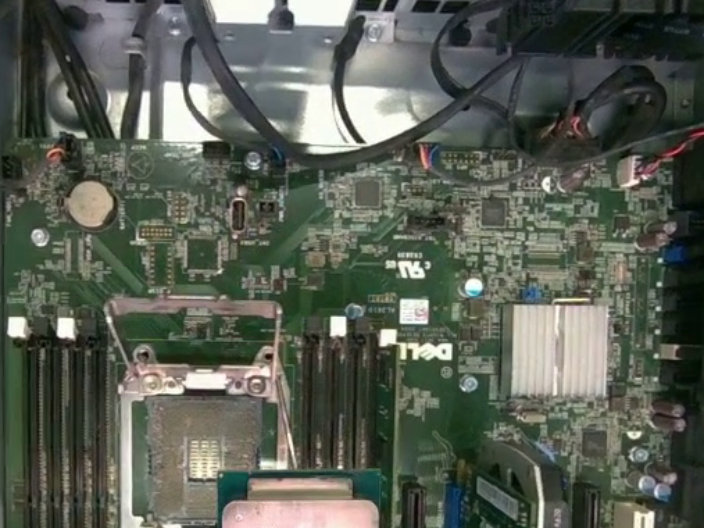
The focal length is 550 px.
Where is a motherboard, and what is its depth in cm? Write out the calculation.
Pixel: (222, 309)
Edges: (6, 372), (679, 406)
Size in pixels = √((679 − 6)² + (406 − 372)²) = 674 px
Physical size ≈ 30.4 cm
Depth = focal length × physical size ÷ size in pixels = 550 × 30.4 ÷ 674 = 24.8 cm
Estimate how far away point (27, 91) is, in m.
0.257
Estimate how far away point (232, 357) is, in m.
0.252
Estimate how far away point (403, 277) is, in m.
0.252
